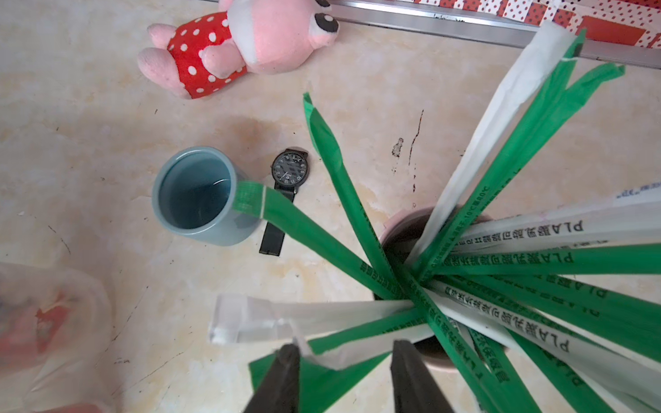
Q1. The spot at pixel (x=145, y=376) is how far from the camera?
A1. 12.0 inches

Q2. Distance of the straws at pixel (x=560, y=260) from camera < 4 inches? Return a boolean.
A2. false

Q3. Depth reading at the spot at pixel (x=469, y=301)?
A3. 6.9 inches

